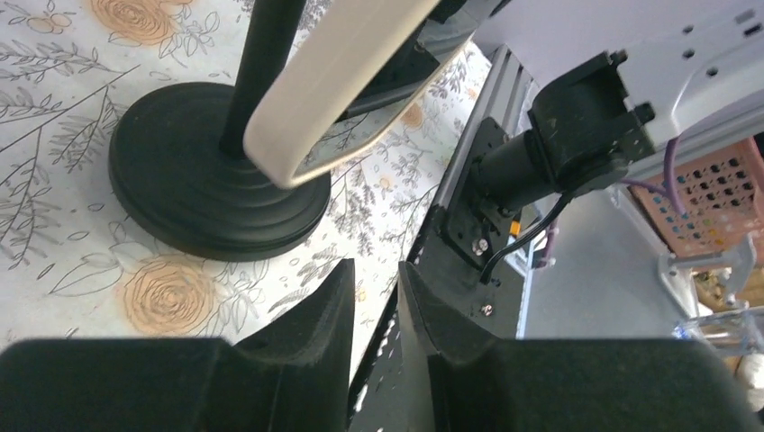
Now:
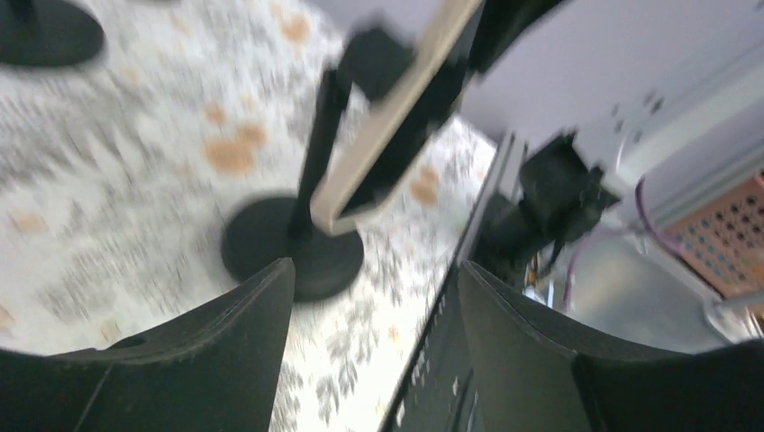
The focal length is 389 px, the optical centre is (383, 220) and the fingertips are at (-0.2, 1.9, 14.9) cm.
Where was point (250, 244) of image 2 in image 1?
[160, 160]
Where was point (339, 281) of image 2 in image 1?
[292, 230]
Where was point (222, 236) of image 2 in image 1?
[114, 142]
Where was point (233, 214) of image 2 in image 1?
[134, 107]
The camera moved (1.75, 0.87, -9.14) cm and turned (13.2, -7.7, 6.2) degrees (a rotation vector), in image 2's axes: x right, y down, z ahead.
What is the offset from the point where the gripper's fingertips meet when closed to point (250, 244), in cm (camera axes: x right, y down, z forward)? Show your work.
Match in image 1: (160, 160)
Lens distortion: small
Without the rotation = (160, 160) rotated by (-13.2, 7.7, -6.2) degrees = (225, 271)
Parallax in y = 271 - 244 = 27 px
Pixels from centre = 271 - 220 = 51 px
Depth = (focal length × move down - pixels from centre × move ahead) / parallax = (389 × 0.87 - 51 × (-9.14)) / 27 = (338.43 - (-466.14)) / 27 = 804.57 / 27 = 29.8 cm
Right of the camera = (x - centre x) × depth / focal length = (250 - 383) × 29.8 / 389 = -10.2 cm
Down from the camera = (y - centre y) × depth / focal length = (244 - 220) × 29.8 / 389 = 1.8 cm
From the fingertips = (right, down, depth) - fingertips = (-10.2, 1.8, 29.8) - (-0.2, 1.9, 14.9) = (-10.0, -0.1, 14.9) cm
If I closed now, would that point be between the fingertips? no
